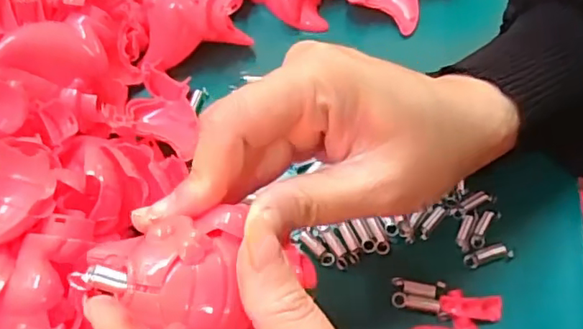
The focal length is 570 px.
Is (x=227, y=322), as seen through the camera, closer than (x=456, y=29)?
Yes

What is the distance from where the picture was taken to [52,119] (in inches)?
12.79

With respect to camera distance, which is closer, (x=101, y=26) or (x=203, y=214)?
(x=203, y=214)

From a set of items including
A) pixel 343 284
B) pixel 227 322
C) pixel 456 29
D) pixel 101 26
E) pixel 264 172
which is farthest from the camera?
pixel 456 29

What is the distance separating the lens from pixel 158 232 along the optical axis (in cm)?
18.4

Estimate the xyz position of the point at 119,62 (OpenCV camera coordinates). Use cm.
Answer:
(-11.0, -6.5, 36.8)

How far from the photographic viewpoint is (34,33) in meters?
0.327

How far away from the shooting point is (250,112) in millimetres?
191

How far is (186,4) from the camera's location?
0.359m

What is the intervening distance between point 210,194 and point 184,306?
0.123 ft

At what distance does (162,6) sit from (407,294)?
0.230 meters

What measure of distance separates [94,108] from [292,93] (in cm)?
18.7

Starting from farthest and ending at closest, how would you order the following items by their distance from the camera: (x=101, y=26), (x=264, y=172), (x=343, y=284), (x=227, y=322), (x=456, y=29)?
(x=456, y=29)
(x=101, y=26)
(x=343, y=284)
(x=264, y=172)
(x=227, y=322)

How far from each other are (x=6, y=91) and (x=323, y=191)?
0.207 meters

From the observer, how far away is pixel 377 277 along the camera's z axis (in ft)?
0.975

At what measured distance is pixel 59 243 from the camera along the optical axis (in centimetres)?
24.8

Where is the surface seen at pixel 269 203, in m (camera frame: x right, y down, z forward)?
(-0.007, 0.013, 0.194)

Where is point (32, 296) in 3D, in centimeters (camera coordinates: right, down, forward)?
(-10.7, 5.4, 23.7)

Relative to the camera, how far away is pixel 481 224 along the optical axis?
30.7cm

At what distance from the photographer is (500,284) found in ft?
0.967

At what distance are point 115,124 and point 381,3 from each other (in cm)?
19.9

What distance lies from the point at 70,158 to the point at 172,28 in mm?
103

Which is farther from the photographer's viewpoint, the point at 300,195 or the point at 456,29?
the point at 456,29
